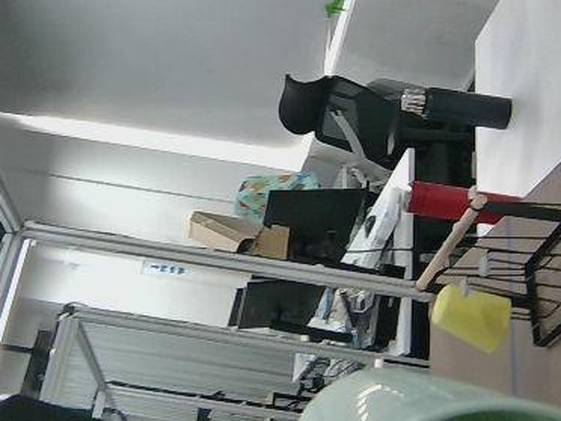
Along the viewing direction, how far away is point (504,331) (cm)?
It's 96 centimeters away.
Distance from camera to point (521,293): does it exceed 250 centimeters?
No
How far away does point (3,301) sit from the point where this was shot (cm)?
Roughly 141 centimeters from the viewpoint.
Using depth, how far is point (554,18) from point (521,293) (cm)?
They're about 60 centimeters apart.
